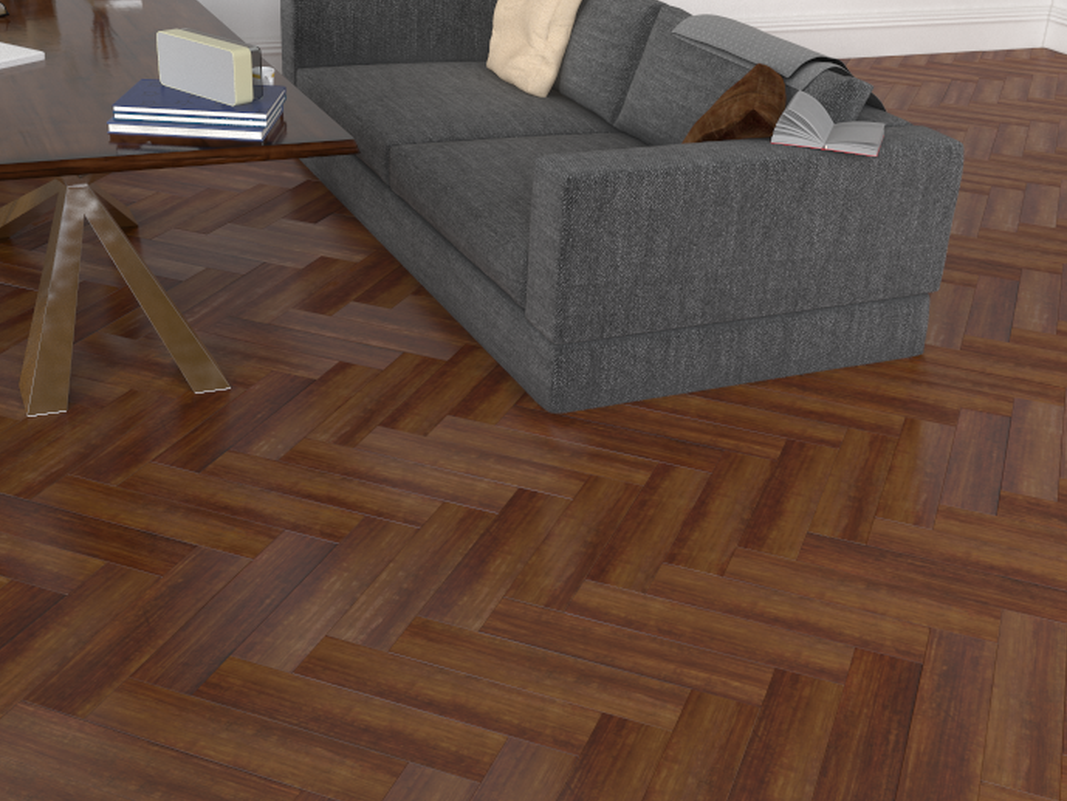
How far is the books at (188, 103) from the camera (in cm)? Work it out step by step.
Opposite edges: (121, 96), (282, 103)
Real size ≈ 37.5 cm
Apparent size = √((282 - 121)² + (103 - 96)²) = 161 px
Focal length ≈ 1370 px
Distance = focal length · real size / apparent size = 1370 · 37.5 / 161 = 319.1 cm
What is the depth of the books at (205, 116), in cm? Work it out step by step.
Opposite edges: (115, 119), (284, 105)
Real size ≈ 39.4 cm
Apparent size = √((284 - 115)² + (119 - 105)²) = 170 px
Distance = focal length · real size / apparent size = 1370 · 39.4 / 170 = 317.5 cm
